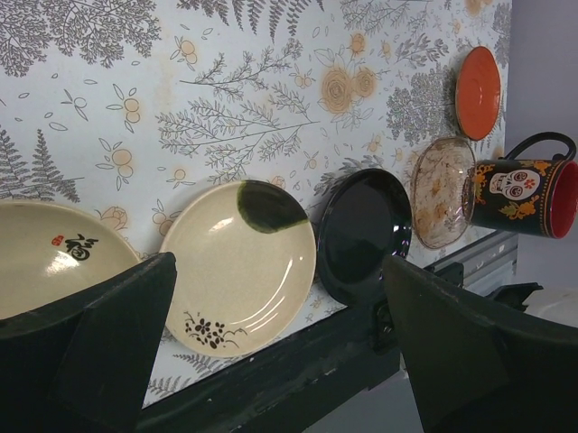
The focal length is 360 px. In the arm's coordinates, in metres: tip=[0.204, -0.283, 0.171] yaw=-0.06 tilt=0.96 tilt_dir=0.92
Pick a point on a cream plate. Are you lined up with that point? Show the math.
Cream plate: pixel (241, 243)
Going straight down, the gripper lands at: (157, 223)
Error right in the picture ≈ 0.070 m
Error up in the picture ≈ -0.023 m
Picture right, in the arm's axes = (cos(yaw), sin(yaw)) = (cos(-0.06), sin(-0.06)) = (0.998, -0.060)
Picture up, in the arm's axes = (-sin(yaw), cos(yaw)) = (0.060, 0.998)
Move = error right * picture right + error up * picture up = 0.070 * (0.998, -0.060) + (-0.023) * (0.060, 0.998) = (0.068, -0.027) m
New position = tip + move = (0.204, -0.283) + (0.068, -0.027) = (0.272, -0.310) m
Length of the move = sqrt(0.068^2 + (-0.027)^2) = 0.073 m
Lined up (within 0.02 m)? 0.073 >= 0.02, so no
